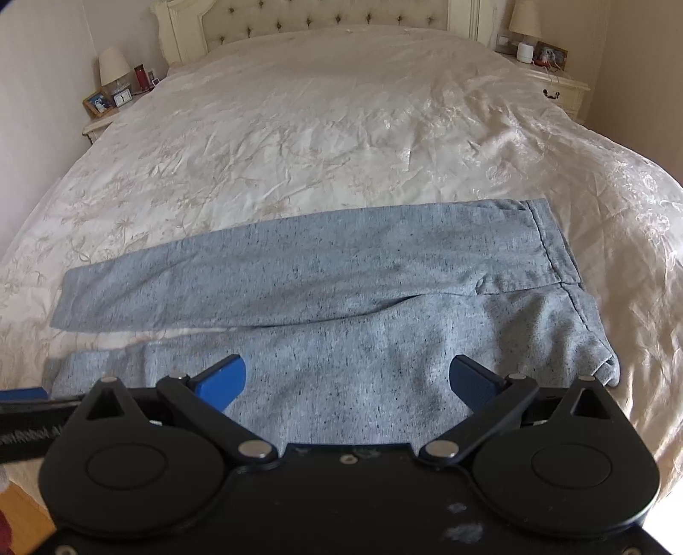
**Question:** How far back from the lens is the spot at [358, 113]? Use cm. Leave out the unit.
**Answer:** 69.3

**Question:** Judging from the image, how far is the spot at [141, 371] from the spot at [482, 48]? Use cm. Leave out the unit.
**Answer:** 167.7

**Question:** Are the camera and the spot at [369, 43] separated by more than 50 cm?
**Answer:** yep

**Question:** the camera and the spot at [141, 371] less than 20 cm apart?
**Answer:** nope

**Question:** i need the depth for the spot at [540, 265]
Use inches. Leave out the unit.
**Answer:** 15.2

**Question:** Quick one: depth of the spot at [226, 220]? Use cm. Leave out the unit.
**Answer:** 48.6

